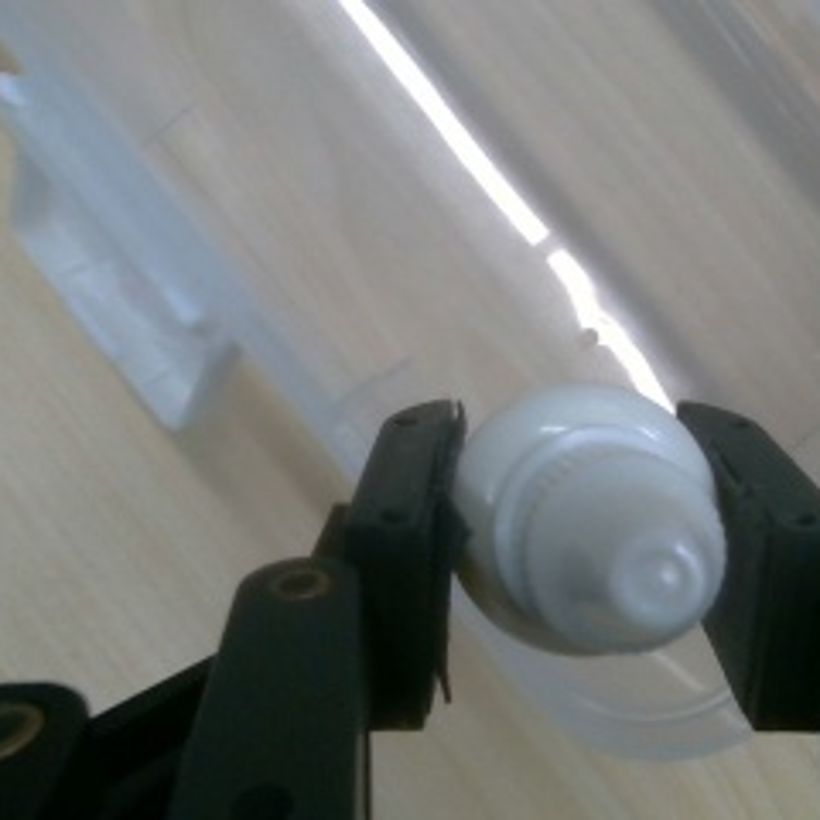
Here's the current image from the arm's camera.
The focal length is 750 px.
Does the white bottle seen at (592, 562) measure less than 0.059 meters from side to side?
Yes

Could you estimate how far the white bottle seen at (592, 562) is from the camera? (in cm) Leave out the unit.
7.1

